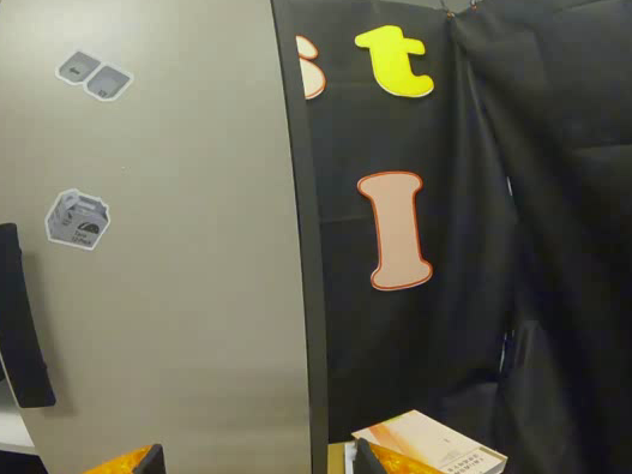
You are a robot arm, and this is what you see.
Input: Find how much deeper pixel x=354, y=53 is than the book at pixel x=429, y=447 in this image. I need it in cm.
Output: Close to 31.3 centimeters.
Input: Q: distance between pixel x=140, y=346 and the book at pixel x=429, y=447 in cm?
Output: Estimated: 59.2 centimeters.
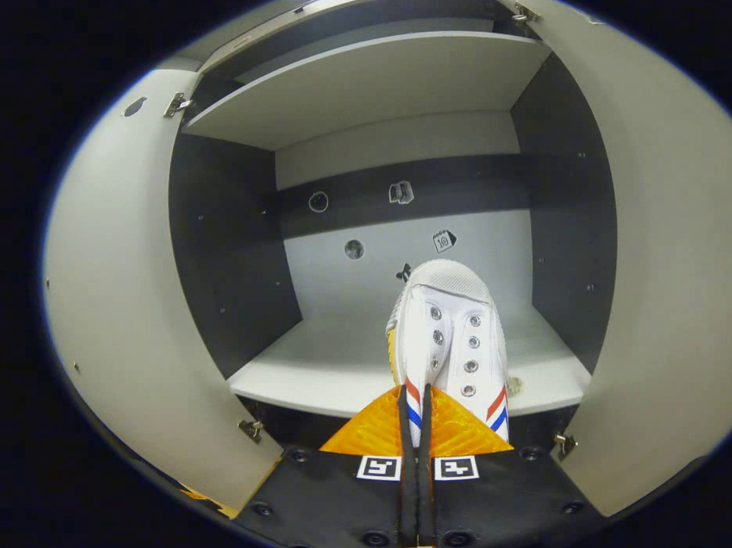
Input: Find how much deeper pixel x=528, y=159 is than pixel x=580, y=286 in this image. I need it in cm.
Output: Close to 10.0 centimeters.
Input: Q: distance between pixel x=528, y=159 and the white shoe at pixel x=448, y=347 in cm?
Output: Estimated: 38.4 centimeters.
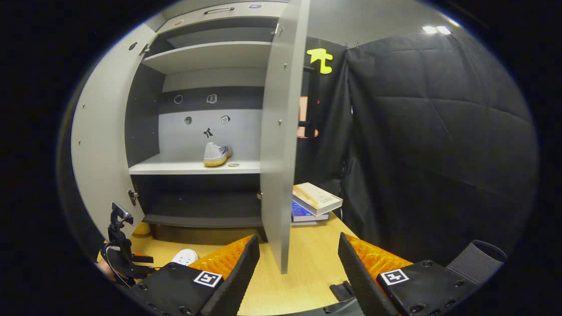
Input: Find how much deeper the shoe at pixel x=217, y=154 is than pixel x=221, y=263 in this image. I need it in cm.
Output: Close to 31.7 centimeters.
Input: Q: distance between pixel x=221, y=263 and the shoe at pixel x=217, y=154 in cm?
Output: Estimated: 35.3 centimeters.
